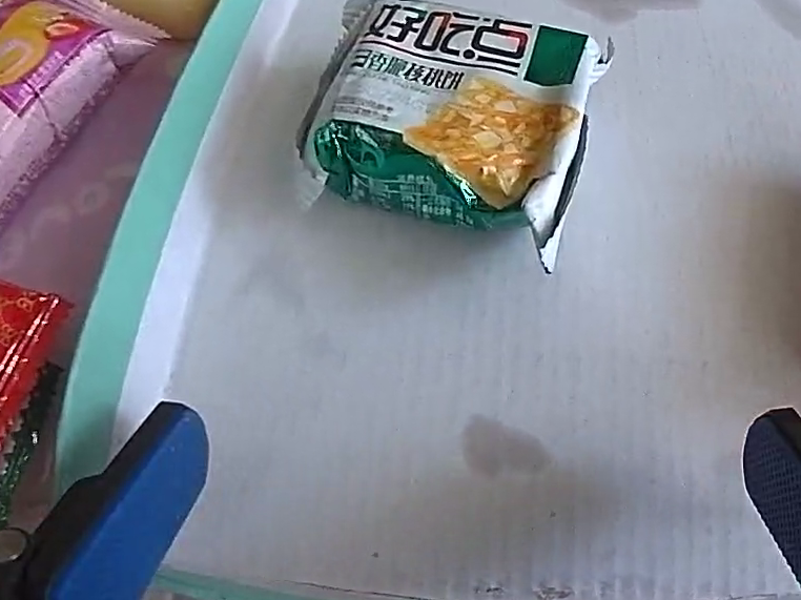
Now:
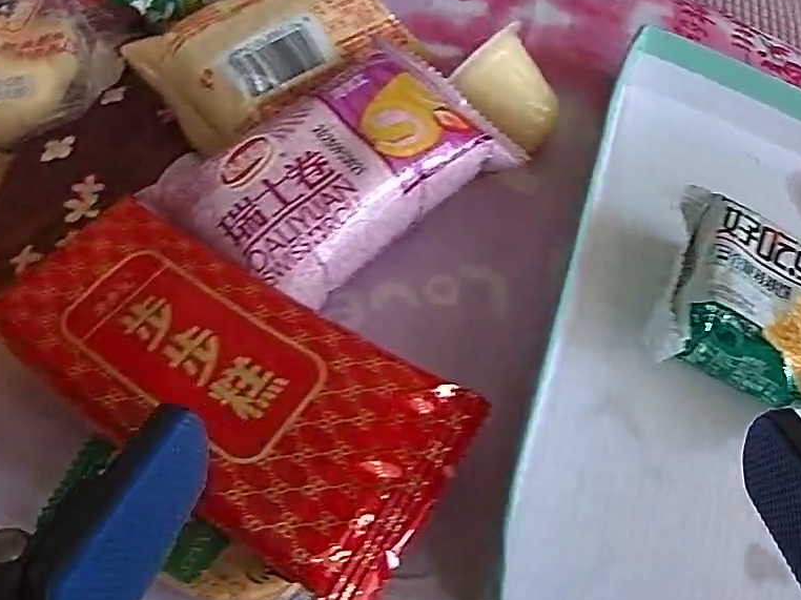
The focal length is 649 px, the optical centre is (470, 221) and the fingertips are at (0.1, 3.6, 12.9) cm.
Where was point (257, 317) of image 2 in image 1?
out of view
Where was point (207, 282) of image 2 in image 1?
out of view
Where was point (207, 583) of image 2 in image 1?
out of view
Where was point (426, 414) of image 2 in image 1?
[5, 328]
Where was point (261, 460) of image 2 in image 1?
out of view
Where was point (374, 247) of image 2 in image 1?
[12, 178]
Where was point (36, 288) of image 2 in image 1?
out of view
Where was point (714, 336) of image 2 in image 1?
[353, 161]
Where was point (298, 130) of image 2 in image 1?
out of view
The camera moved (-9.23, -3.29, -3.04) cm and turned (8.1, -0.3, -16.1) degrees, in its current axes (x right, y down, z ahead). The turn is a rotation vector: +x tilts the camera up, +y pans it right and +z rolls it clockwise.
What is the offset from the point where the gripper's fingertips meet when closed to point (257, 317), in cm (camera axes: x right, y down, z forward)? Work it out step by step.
Match in image 1: out of view, so can't triangulate
Depth by eye ≈ 14.3 cm
Right of the camera ≈ -4.9 cm
Down from the camera ≈ 2.2 cm
From the fingertips = (right, down, depth) - fingertips = (-4.9, 2.2, 14.3) - (0.1, 3.6, 12.9) = (-5.0, -1.4, 1.4) cm
Between the fingers? no
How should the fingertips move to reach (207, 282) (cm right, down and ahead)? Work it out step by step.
Match in image 1: out of view, so can't triangulate
Depth by eye ≈ 14.5 cm
Right of the camera ≈ -6.2 cm
Down from the camera ≈ 1.4 cm
From the fingertips = (right, down, depth) - fingertips = (-6.2, 1.4, 14.5) - (0.1, 3.6, 12.9) = (-6.3, -2.2, 1.6) cm
Between the fingers? no
